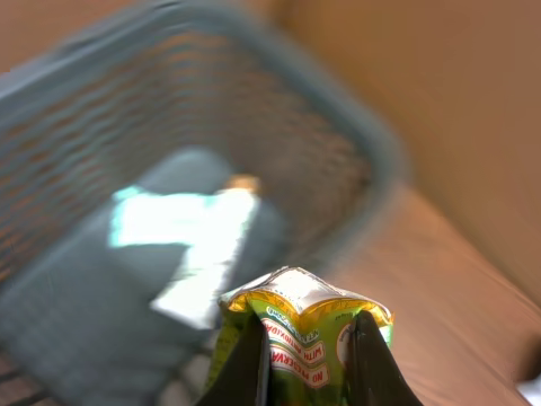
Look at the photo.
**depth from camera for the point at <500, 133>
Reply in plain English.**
About 53 cm from the camera.

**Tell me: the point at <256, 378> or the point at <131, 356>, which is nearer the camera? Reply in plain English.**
the point at <256, 378>

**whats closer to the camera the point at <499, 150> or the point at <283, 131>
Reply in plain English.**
Pretty sure it's the point at <283, 131>.

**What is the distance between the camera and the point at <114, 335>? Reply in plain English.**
The depth is 46 cm.

